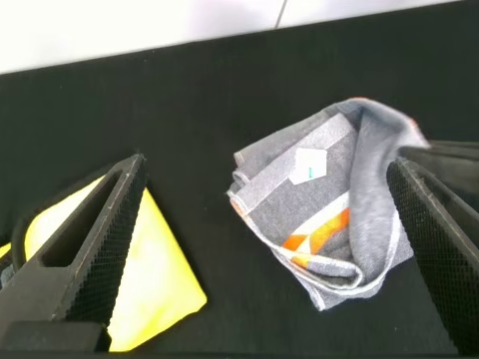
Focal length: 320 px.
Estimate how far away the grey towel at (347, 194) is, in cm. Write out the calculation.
Actual span ≈ 19.6 cm
Edge pixels: (290, 125), (404, 261)
Apparent span = √((404 - 290)² + (261 - 125)²) = 177 px
Distance = focal length · actual span / apparent span = 320 · 19.6 / 177 = 35.4 cm
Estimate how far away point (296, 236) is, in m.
0.324
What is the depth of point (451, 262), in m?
0.080
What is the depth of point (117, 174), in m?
0.111
